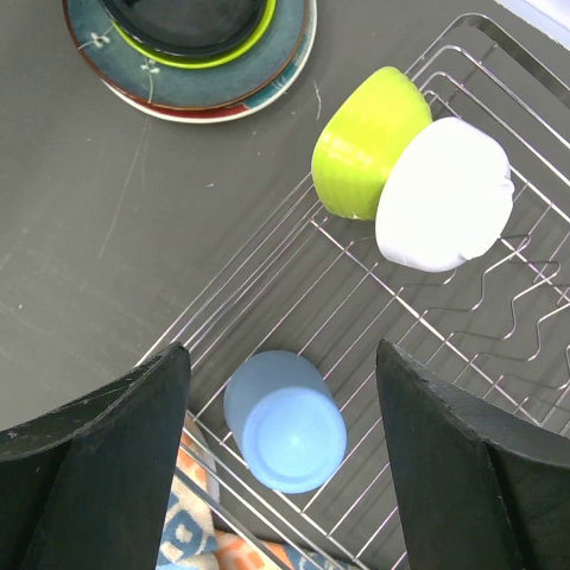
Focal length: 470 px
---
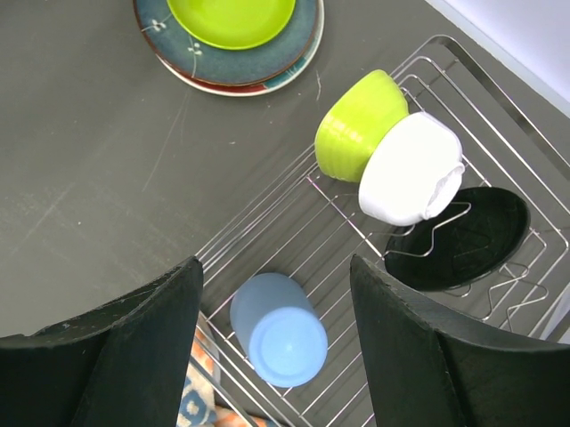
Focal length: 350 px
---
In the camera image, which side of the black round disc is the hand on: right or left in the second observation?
left
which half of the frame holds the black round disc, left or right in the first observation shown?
left
